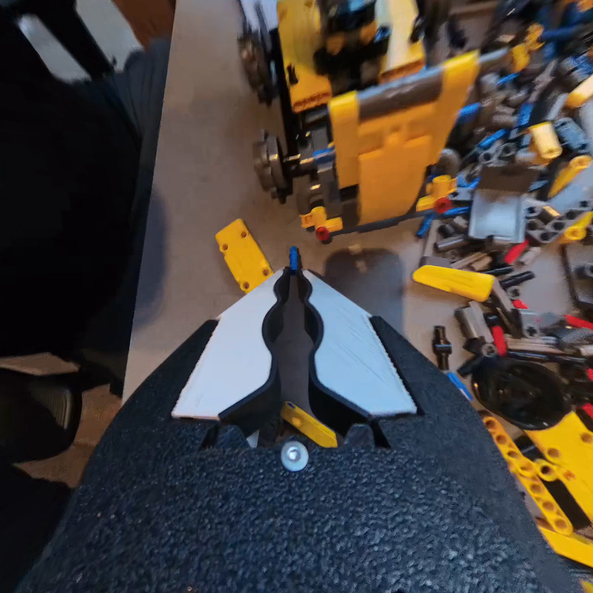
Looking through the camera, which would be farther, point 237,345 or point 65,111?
point 65,111

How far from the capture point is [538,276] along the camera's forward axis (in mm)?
135

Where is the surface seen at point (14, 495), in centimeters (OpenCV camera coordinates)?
(-21.8, 15.4, 19.2)

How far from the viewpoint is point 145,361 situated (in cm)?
18.4

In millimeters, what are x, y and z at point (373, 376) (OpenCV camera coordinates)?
(23, 24, 74)

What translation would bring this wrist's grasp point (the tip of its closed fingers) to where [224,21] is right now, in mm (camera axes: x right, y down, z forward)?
(-60, -217, 57)

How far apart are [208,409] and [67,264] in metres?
0.304

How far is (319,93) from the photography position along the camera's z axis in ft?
0.449

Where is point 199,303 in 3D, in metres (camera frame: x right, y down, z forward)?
(-0.071, 0.005, 0.180)

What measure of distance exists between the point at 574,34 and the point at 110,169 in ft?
1.333

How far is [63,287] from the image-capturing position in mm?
269

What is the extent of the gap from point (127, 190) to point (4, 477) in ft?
0.977

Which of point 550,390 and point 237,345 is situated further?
point 550,390

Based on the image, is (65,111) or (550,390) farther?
(65,111)

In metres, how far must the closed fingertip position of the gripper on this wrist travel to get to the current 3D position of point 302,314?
0.028

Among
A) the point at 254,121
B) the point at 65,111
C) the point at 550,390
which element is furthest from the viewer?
the point at 65,111

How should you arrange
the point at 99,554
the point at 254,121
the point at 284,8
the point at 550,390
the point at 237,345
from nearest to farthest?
the point at 99,554 → the point at 237,345 → the point at 550,390 → the point at 284,8 → the point at 254,121

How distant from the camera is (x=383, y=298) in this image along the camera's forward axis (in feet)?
0.500

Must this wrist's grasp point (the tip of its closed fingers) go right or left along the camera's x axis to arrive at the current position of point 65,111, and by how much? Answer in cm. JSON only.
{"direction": "left", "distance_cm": 23.6}

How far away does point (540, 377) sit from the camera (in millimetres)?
116

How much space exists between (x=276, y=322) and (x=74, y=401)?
28.0cm

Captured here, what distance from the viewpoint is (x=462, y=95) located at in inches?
2.88

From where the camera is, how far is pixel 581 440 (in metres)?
0.119

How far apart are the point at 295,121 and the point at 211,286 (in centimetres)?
11.9

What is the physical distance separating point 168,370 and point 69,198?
29.1cm

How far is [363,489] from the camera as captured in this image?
47 mm

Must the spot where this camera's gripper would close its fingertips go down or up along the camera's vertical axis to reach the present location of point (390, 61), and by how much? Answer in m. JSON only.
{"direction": "up", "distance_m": 0.109}
